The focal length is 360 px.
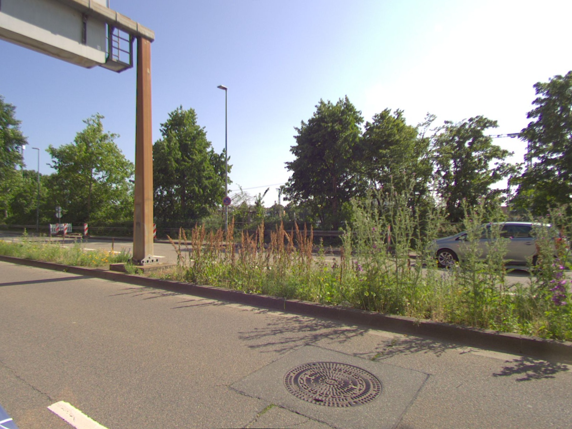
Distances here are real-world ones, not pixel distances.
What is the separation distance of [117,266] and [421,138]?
1970 cm

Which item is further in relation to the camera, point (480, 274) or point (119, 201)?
point (119, 201)

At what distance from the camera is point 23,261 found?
35.6 feet

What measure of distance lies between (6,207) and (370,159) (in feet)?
183

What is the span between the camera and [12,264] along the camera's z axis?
10.8 metres

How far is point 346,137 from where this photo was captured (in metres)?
19.0

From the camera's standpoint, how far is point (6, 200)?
166ft

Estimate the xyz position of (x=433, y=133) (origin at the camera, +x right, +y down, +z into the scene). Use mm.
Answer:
(7626, -4135, 19258)

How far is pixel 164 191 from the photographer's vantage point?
3315 centimetres

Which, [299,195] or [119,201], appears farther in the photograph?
[119,201]

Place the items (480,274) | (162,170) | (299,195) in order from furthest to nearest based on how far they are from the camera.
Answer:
1. (162,170)
2. (299,195)
3. (480,274)

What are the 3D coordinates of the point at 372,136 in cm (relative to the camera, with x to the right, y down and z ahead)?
(588, -523, 2501)

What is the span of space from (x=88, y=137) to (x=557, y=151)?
3888cm

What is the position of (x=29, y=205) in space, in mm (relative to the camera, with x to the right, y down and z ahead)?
(-34394, -1259, 45339)

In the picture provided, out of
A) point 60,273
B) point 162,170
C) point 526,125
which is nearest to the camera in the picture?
point 60,273

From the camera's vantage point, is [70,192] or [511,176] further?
[70,192]

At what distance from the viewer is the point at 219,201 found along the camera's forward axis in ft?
92.0

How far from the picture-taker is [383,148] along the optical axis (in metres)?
21.8

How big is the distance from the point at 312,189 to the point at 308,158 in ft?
11.6

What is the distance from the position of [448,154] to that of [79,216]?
3663 cm

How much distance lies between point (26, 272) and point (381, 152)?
16.0m

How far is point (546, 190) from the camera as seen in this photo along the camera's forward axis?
1842 centimetres

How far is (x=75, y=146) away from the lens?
115 feet
